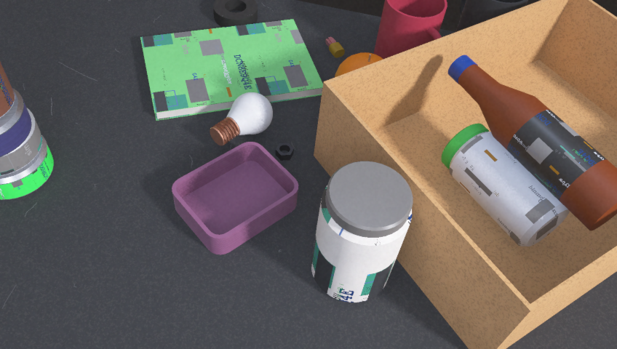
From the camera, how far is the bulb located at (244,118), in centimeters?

66.2

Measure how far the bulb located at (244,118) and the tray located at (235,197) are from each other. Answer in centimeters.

9.5

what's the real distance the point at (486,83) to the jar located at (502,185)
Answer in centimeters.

11.5

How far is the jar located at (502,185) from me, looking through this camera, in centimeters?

59.9

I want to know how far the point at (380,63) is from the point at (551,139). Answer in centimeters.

19.4

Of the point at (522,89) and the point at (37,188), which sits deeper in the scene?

point at (522,89)

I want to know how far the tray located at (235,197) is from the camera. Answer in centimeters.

63.5

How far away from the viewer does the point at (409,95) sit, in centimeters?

70.2

